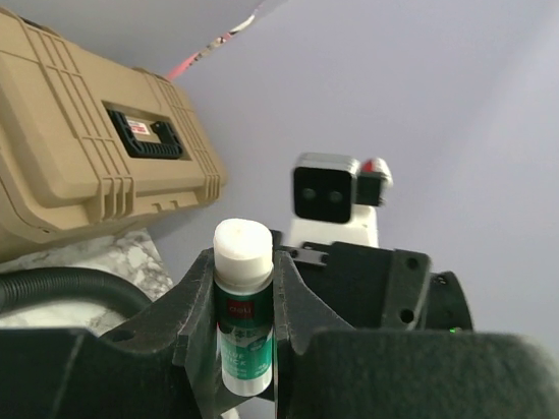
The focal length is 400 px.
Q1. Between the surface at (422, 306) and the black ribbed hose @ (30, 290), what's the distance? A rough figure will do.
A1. About 45 centimeters.

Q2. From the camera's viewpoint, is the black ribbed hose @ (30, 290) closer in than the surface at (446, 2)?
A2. Yes.

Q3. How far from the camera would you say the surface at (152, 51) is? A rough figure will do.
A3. About 72 centimeters.

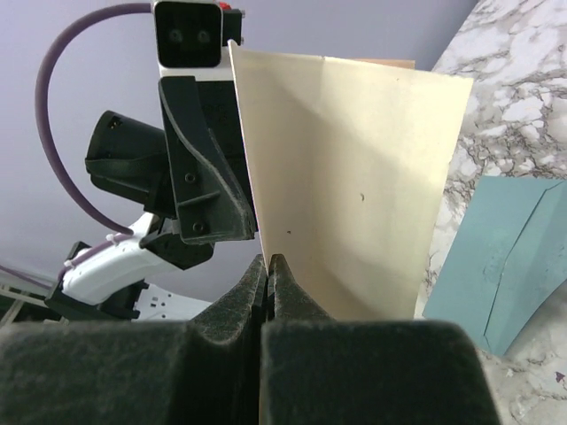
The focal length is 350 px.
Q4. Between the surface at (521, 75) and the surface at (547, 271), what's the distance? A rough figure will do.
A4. About 31 centimeters.

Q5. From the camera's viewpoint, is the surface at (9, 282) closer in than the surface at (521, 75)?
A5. No.

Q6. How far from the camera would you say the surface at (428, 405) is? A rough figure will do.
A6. About 3 centimeters.

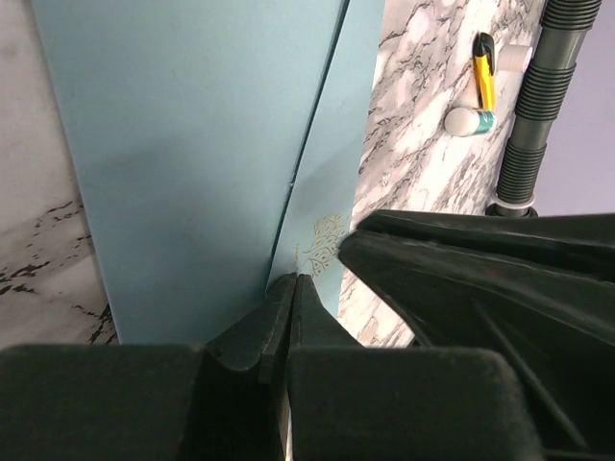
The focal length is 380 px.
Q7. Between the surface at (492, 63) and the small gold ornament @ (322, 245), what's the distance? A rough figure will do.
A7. About 19 centimeters.

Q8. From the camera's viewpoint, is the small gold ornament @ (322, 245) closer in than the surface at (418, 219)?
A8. No.

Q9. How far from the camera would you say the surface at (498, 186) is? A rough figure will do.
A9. About 53 centimeters.

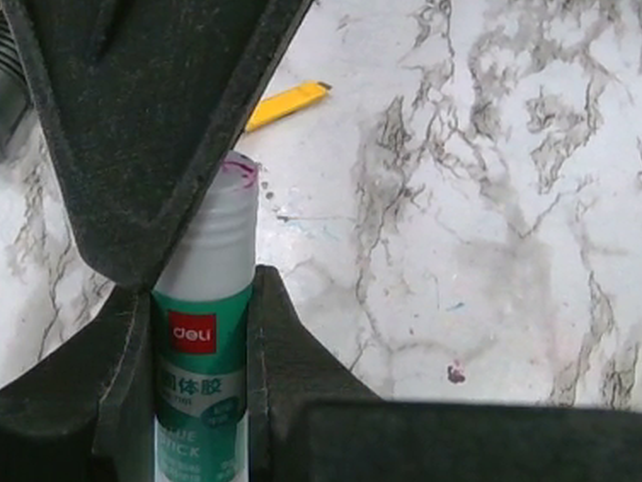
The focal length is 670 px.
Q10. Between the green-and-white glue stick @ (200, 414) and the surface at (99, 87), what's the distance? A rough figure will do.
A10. About 6 centimeters.

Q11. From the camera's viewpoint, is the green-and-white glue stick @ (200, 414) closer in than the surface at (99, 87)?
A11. No.

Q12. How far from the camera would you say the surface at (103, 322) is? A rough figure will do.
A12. About 11 centimeters.

